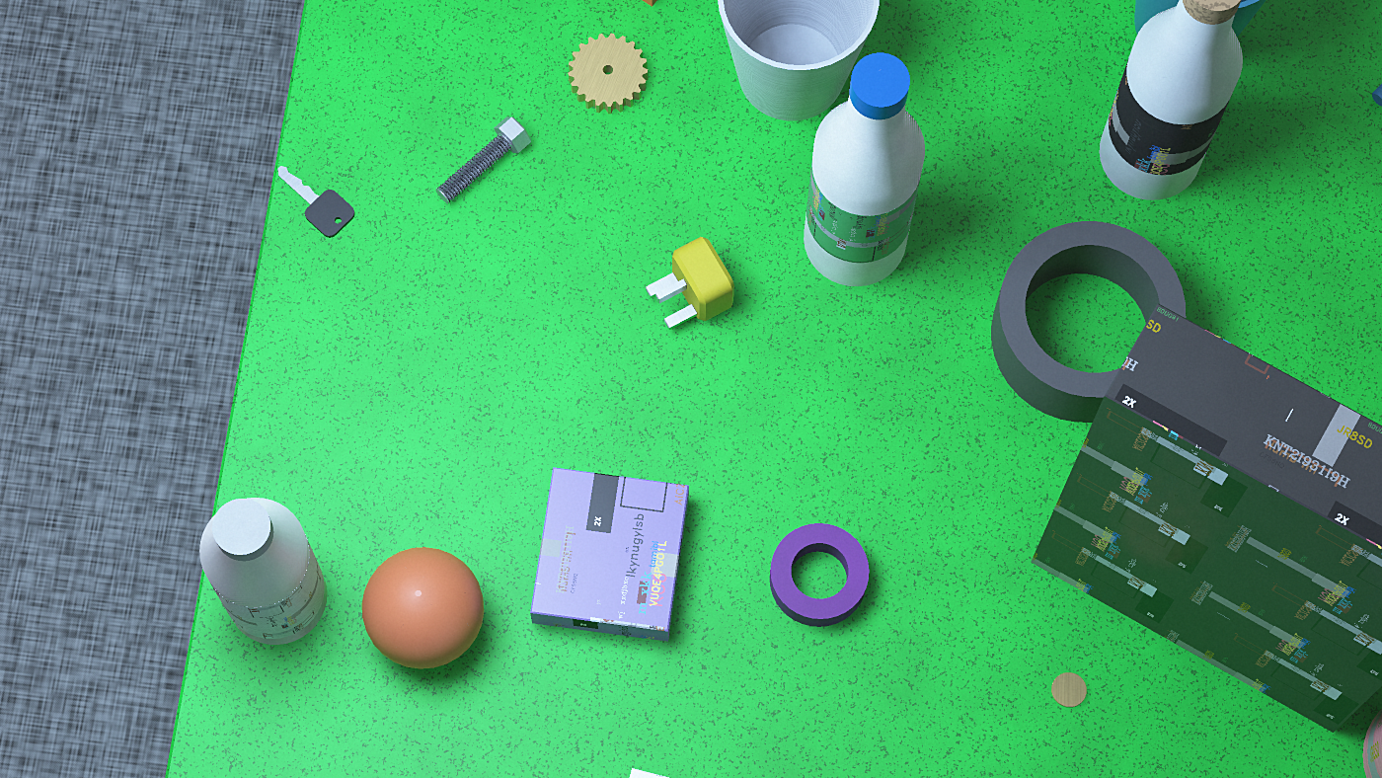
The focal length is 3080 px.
1. Depth reading at the bottle near (865, 177)? [feet] Digits only.
5.4
2. How much distance separates the camera from the ball near (422, 607)? [feet] Digits only.
5.4
3. Estimate depth: the coin near (1068, 689). [feet] Digits only.
5.6
